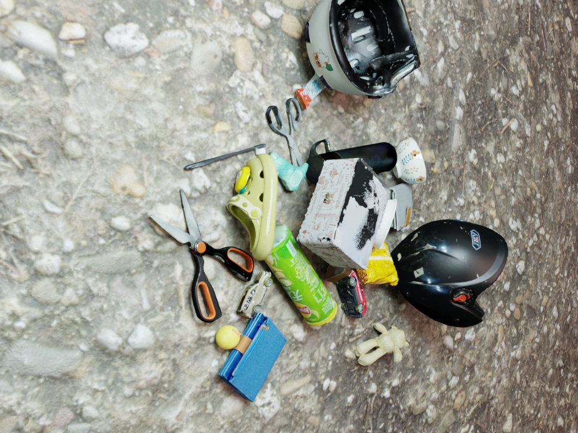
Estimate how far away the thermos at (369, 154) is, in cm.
118.8
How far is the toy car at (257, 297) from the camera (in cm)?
100.4
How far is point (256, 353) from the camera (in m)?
0.990
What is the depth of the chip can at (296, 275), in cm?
106.5
